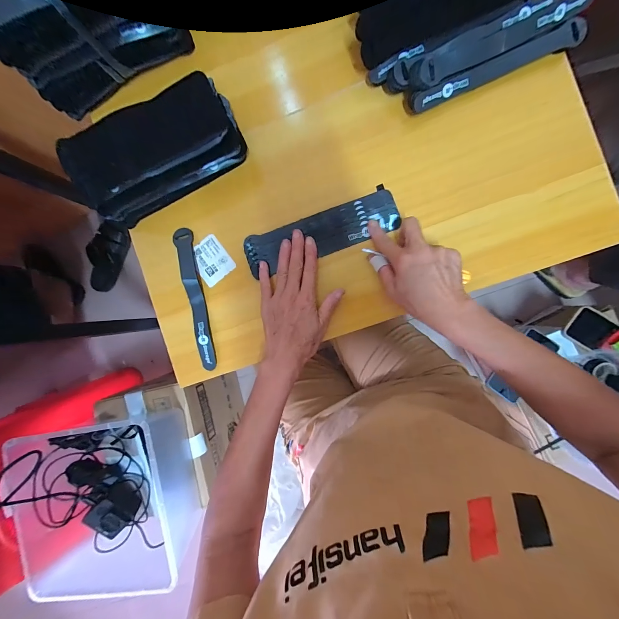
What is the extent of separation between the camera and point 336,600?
0.573 feet

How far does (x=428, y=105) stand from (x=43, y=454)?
87.4 cm

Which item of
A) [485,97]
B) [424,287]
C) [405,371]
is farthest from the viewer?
[405,371]

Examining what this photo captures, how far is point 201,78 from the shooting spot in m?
0.325

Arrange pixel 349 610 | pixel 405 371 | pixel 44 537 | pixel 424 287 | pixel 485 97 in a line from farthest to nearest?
pixel 44 537 → pixel 405 371 → pixel 485 97 → pixel 424 287 → pixel 349 610

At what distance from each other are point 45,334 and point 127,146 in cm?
102.9

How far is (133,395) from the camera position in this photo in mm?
657

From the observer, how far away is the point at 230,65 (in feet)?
1.385

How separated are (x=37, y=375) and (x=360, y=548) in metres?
1.368

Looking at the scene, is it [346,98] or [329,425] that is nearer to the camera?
[346,98]

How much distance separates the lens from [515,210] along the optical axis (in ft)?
1.130

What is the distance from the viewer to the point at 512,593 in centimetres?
14.6

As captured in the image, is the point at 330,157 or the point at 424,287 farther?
the point at 330,157

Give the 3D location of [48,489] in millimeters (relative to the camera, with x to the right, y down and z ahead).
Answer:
(-514, 354, 557)

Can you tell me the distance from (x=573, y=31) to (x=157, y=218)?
0.551 meters

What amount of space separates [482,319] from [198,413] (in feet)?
2.035

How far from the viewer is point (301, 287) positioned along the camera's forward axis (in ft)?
1.152

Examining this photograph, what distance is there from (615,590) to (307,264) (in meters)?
0.329

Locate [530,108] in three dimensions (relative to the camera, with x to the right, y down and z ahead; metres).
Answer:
(0.264, -0.240, 0.338)

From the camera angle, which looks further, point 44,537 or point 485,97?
point 44,537

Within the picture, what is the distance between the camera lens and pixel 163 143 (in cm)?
35.0

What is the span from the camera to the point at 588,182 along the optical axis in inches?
12.95

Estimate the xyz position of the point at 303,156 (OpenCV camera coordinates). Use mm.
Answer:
(-9, -206, 382)
